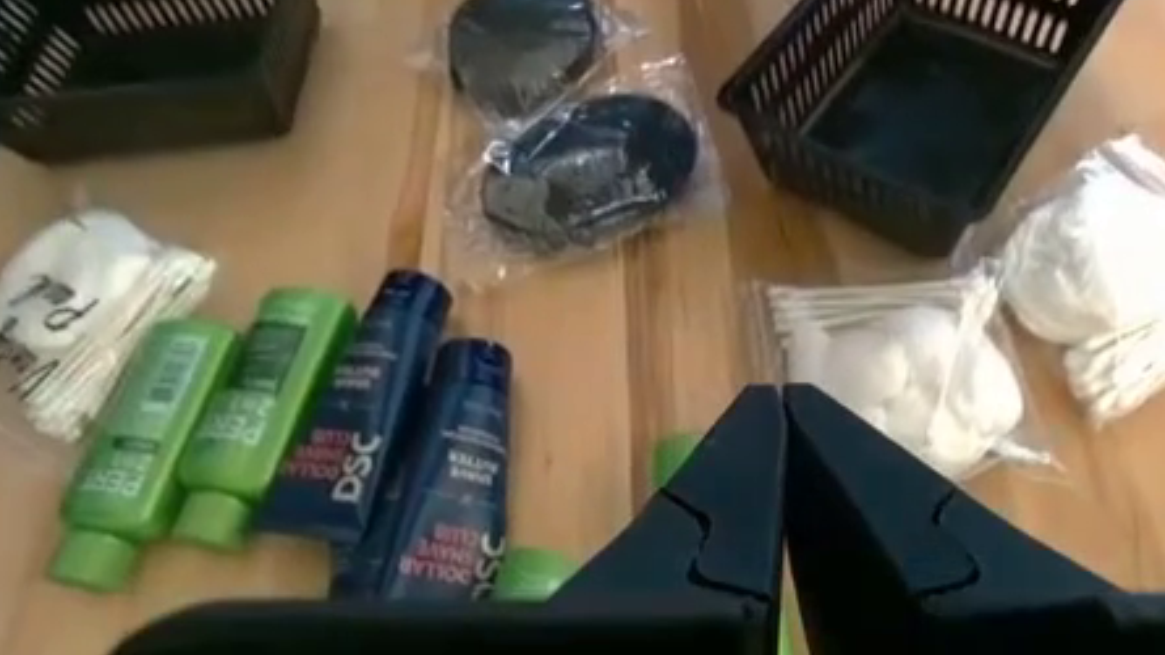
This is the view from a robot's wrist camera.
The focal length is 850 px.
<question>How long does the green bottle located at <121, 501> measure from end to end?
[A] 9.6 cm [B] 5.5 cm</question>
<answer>A</answer>
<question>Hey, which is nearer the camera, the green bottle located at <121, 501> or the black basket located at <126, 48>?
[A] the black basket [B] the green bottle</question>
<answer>B</answer>
